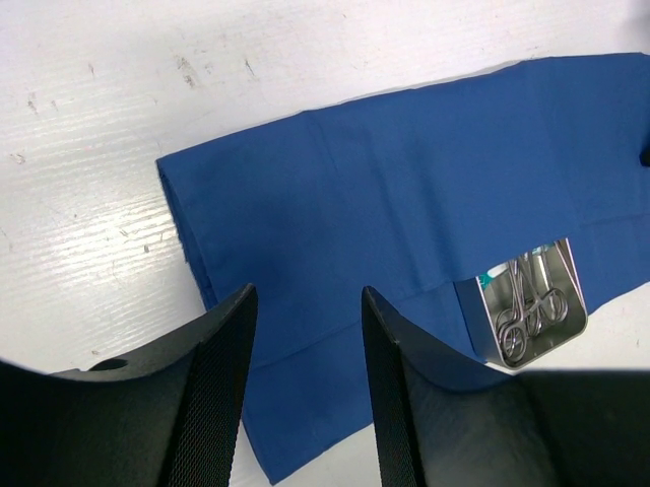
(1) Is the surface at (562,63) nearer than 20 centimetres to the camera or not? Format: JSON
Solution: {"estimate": false}
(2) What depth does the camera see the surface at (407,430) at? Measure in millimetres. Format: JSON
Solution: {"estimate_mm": 70}
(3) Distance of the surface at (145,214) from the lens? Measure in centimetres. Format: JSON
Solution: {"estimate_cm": 23.5}
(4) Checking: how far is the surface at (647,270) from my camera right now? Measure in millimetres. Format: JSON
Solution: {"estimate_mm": 365}
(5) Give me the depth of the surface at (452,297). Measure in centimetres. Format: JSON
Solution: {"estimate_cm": 29.9}
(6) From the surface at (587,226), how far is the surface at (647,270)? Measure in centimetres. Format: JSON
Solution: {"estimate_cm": 8.4}
